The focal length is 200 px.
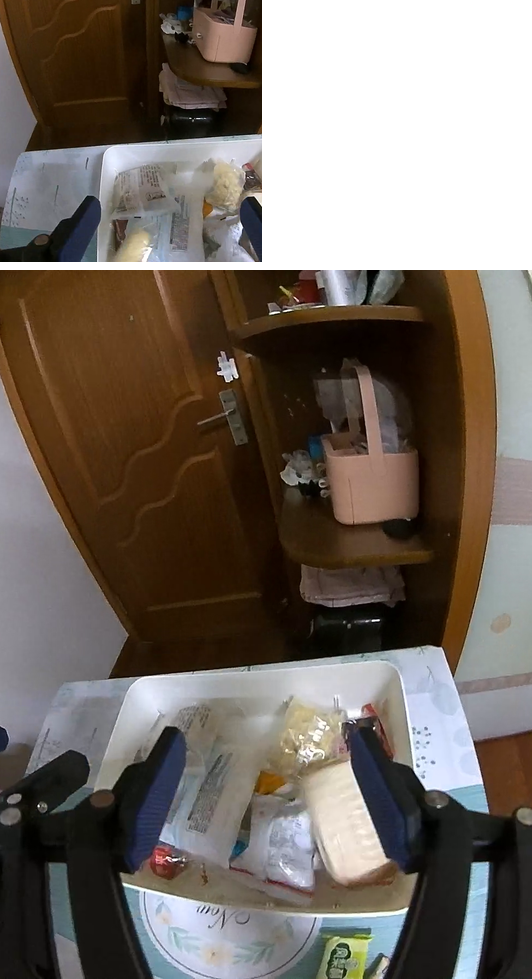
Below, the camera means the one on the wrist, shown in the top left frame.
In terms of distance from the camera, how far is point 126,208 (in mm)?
292

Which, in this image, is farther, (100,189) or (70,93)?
(70,93)

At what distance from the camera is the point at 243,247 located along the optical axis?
9.06 inches

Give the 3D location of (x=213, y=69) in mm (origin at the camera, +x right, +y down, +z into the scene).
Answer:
(260, -202, 595)

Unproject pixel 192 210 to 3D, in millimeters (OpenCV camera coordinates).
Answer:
(95, 126, 293)

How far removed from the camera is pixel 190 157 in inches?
14.19

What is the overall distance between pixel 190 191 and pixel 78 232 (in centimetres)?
28.1

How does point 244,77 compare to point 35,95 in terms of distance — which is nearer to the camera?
point 244,77

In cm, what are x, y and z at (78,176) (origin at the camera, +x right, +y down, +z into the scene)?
(-11.5, 9.4, 41.7)

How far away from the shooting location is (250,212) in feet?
0.278

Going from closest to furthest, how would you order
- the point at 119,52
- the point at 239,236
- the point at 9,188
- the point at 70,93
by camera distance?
the point at 239,236 → the point at 9,188 → the point at 119,52 → the point at 70,93

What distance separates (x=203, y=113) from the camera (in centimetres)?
89.0

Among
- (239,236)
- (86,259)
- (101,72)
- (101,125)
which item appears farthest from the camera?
(101,125)

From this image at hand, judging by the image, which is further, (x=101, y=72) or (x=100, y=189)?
(x=101, y=72)

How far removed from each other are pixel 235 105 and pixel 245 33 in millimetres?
328

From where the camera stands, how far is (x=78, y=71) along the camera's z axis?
3.931ft

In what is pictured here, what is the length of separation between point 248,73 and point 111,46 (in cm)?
76.8

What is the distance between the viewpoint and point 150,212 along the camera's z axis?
0.284 metres

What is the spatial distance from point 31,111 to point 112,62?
716 mm

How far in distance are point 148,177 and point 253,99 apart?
0.526 metres

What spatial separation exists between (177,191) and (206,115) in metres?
0.617

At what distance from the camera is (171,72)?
39.74 inches

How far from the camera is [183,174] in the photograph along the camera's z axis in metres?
0.388
